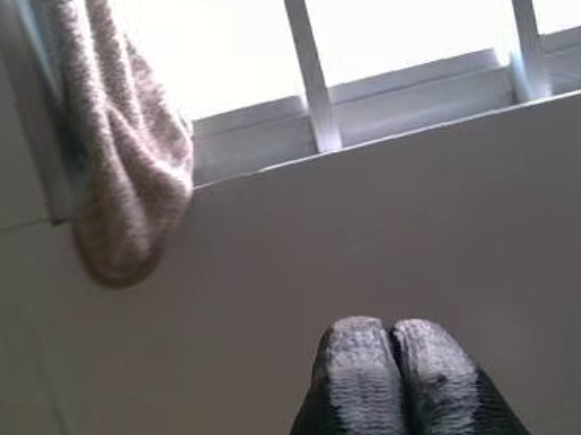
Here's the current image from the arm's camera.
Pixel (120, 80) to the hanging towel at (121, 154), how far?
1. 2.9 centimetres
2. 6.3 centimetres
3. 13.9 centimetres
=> 2. 6.3 centimetres
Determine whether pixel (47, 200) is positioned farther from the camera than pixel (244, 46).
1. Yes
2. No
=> 2. No
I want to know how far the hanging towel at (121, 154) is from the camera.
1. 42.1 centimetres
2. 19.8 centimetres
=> 1. 42.1 centimetres
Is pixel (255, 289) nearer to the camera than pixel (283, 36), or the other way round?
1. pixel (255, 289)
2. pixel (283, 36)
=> 1. pixel (255, 289)
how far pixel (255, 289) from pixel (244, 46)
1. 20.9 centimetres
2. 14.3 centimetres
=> 1. 20.9 centimetres
